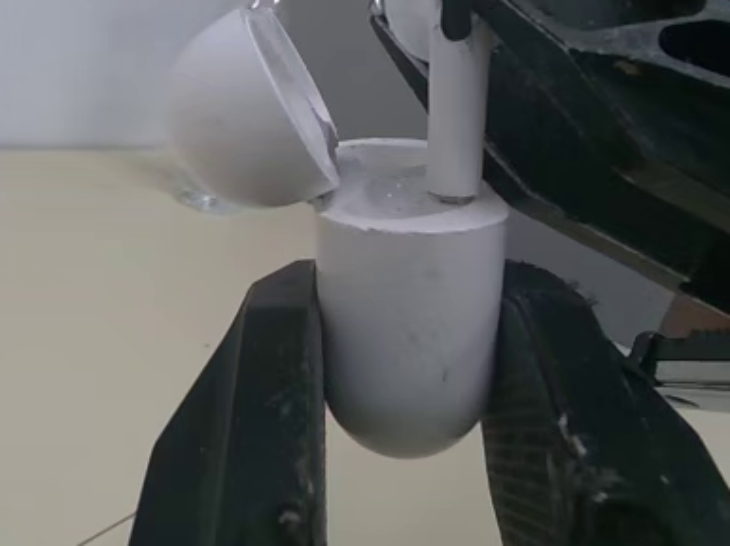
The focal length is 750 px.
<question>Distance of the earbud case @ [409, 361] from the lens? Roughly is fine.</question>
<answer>8 cm</answer>
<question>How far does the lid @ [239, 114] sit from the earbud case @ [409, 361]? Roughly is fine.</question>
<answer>3 cm</answer>
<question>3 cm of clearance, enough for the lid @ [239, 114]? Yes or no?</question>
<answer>yes</answer>
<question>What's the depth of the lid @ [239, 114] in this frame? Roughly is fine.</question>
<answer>7 cm</answer>
